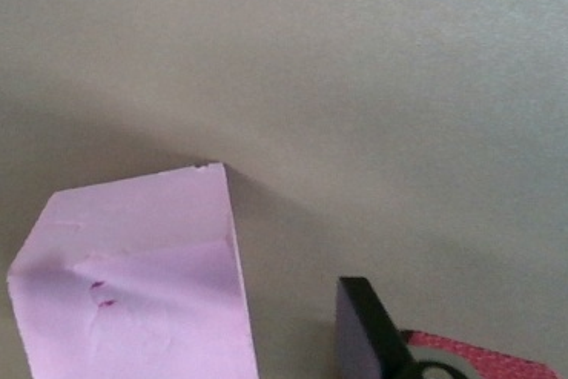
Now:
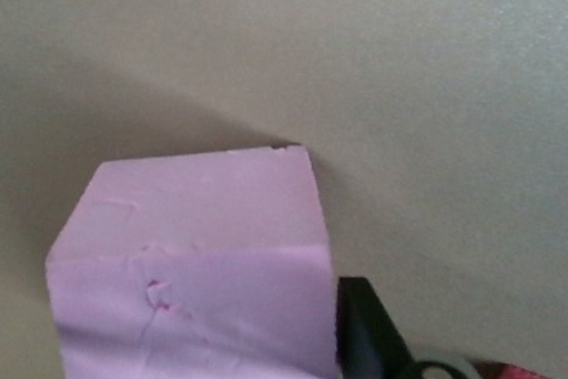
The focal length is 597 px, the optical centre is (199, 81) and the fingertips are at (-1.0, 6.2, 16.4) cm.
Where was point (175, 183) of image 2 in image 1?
[113, 203]
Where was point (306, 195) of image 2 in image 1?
[216, 202]
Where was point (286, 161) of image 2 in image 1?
[206, 177]
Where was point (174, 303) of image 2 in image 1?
[115, 299]
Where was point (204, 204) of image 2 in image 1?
[135, 215]
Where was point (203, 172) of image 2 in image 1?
[137, 192]
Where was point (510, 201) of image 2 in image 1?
[401, 191]
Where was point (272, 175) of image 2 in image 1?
[194, 190]
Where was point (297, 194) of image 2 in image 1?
[209, 201]
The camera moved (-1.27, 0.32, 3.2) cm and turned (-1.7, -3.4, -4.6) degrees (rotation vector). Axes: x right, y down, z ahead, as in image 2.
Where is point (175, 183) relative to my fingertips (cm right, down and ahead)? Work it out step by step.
Same point in image 1: (113, 203)
Lens distortion: small
With the camera's turn undone = (113, 203) rotated by (1.7, 3.4, 4.6) degrees = (141, 178)
Disparity in x = 141 - 175 = -34 px
Pixels from centre = 141 - 199 = -58 px
Depth = (focal length * move right - pixels from centre * move ahead) / disparity = (597 * (-1.27) - (-58) * 3.2) / (-34) = (-758.19 - (-185.6)) / (-34) = -572.59 / (-34) = 16.8 cm
Right of the camera = (x - centre x) * depth / focal length = (175 - 199) * 16.8 / 597 = -0.7 cm
Down from the camera = (y - centre y) * depth / focal length = (183 - 81) * 16.8 / 597 = 2.9 cm
From the fingertips = (right, down, depth) - fingertips = (-0.7, 2.9, 16.8) - (-1.0, 6.2, 16.4) = (0.3, -3.3, 0.4) cm
Between the fingers? no
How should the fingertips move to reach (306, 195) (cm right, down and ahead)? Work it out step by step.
Same point in image 1: (216, 202)
Lens distortion: small
With the camera's turn undone = (216, 202) rotated by (1.7, 3.4, 4.6) degrees = (242, 186)
Disparity in x = 242 - 306 = -64 px
Pixels from centre = 242 - 199 = 43 px
Depth = (focal length * move right - pixels from centre * move ahead) / disparity = (597 * (-1.27) - 43 * 3.2) / (-64) = (-758.19 - 137.6) / (-64) = -895.79 / (-64) = 14.0 cm
Right of the camera = (x - centre x) * depth / focal length = (306 - 199) * 14.0 / 597 = 2.5 cm
Down from the camera = (y - centre y) * depth / focal length = (195 - 81) * 14.0 / 597 = 2.7 cm
From the fingertips = (right, down, depth) - fingertips = (2.5, 2.7, 14.0) - (-1.0, 6.2, 16.4) = (3.5, -3.5, -2.4) cm
Between the fingers? no
